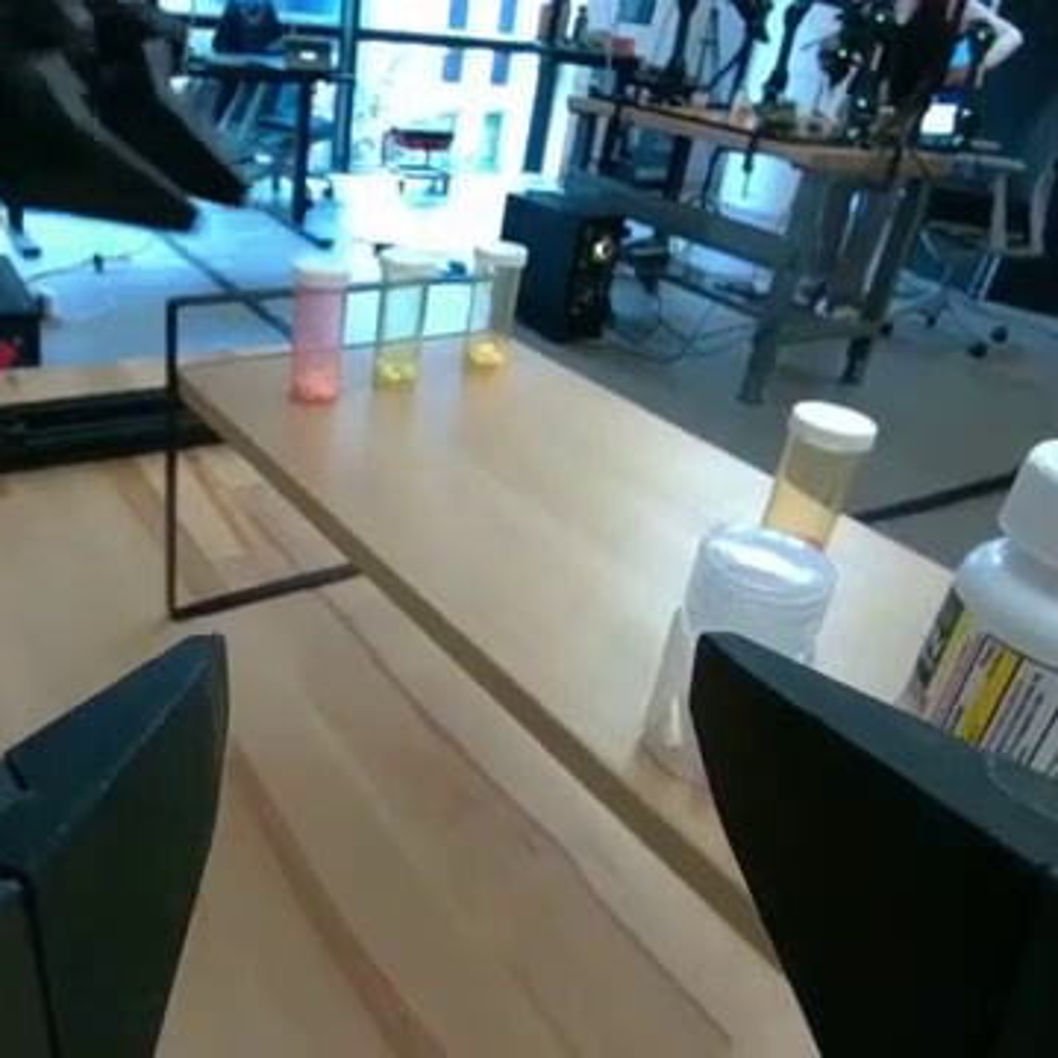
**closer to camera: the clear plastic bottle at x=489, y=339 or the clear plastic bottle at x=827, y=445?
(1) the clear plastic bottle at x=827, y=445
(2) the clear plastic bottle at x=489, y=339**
1

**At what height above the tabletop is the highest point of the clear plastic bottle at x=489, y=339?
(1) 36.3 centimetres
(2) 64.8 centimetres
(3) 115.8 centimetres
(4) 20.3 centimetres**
4

